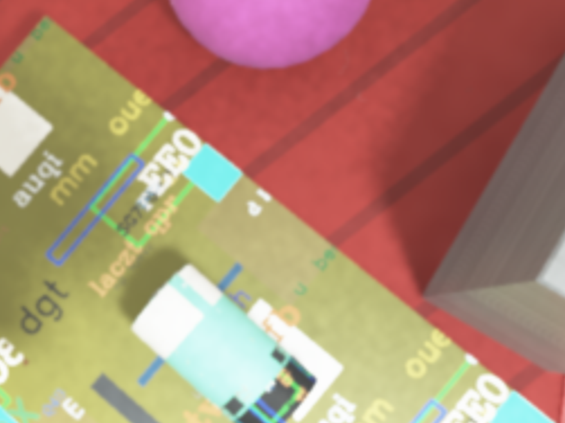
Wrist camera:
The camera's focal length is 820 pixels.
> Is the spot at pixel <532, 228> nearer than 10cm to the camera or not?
no
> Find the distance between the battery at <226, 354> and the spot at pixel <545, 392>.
~11.5cm
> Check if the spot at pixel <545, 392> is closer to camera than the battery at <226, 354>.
no
